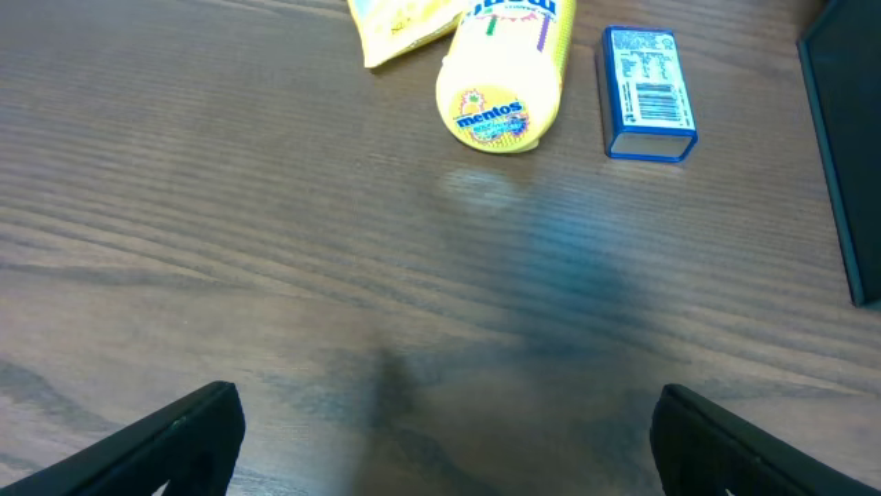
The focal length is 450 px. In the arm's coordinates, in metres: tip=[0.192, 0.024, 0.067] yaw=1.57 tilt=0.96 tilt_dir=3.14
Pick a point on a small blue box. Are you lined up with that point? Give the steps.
Small blue box: pixel (650, 128)
Spot straight below the gripper: (438, 445)
Offset right in the picture ≈ 0.098 m
Offset up in the picture ≈ 0.136 m
Picture right, in the arm's axes = (cos(yaw), sin(yaw)) = (cos(1.57), sin(1.57)) = (0.001, 1.000)
Picture up, in the arm's axes = (-sin(yaw), cos(yaw)) = (-1.000, 0.001)
Move = offset right × picture right + offset up × picture up = 0.098 × (0.001, 1.000) + 0.136 × (-1.000, 0.001) = (-0.136, 0.098) m
New position = tip + move = (0.192, 0.024) + (-0.136, 0.098) = (0.056, 0.122) m
Length of the move = √((-0.136)² + 0.098²) = 0.168 m
Lined up (within 0.02 m)? 0.168 ≥ 0.02, so no
